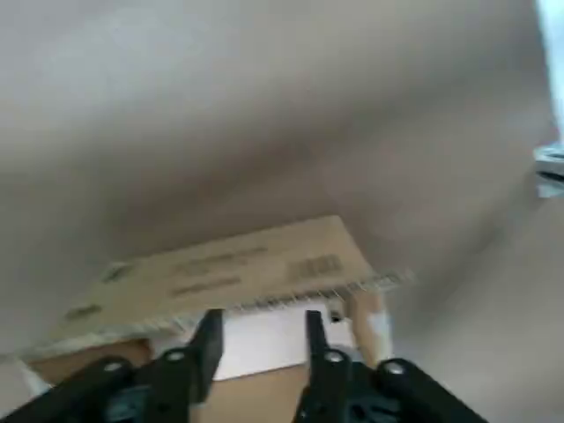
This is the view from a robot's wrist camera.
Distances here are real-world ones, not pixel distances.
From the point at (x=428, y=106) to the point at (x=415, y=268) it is 23.4 cm.
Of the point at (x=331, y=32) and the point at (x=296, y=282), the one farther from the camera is the point at (x=331, y=32).
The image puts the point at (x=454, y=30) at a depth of 42.3 cm.
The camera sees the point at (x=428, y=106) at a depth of 45.0 cm.
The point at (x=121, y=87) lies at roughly 43.5 cm from the camera.
